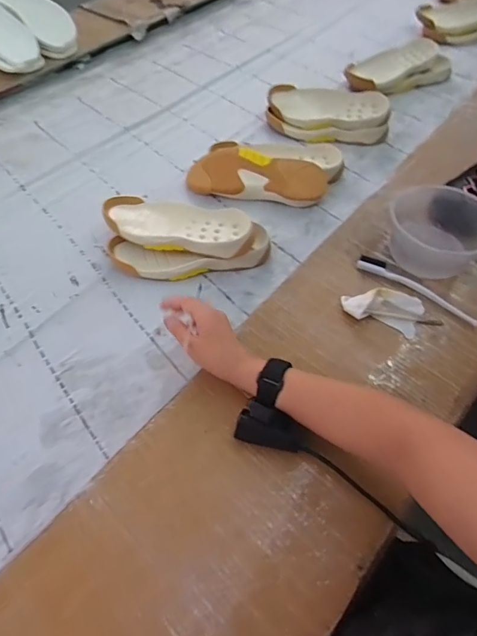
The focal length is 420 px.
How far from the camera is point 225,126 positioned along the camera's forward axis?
0.914 m

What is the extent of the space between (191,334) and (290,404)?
0.453 ft

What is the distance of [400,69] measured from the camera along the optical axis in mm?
995

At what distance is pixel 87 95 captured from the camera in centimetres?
95.8

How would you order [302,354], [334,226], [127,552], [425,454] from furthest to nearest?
1. [334,226]
2. [302,354]
3. [127,552]
4. [425,454]

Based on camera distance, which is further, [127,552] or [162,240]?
[162,240]

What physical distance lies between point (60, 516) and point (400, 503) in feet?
1.127

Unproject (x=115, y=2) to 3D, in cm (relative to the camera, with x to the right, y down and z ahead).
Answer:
(-39.0, -100.6, 124.3)

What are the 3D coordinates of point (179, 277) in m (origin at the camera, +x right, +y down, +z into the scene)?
(-0.092, -0.065, 0.645)

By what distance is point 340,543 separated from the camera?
44.0cm

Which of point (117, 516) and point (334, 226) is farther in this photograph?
point (334, 226)

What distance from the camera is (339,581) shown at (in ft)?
1.395

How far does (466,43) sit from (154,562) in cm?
138.1

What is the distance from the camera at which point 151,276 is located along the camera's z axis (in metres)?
0.643

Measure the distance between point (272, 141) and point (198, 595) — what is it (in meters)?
0.803

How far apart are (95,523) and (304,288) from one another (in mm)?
385

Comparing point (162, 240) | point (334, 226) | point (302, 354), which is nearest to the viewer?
point (302, 354)

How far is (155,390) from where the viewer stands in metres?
0.545

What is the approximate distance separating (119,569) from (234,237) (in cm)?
43.7

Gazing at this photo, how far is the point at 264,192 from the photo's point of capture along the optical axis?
0.740m

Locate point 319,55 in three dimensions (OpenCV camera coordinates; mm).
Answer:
(216, -707, 1096)

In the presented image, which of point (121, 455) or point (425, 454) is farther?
point (121, 455)

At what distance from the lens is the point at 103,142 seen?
2.770ft
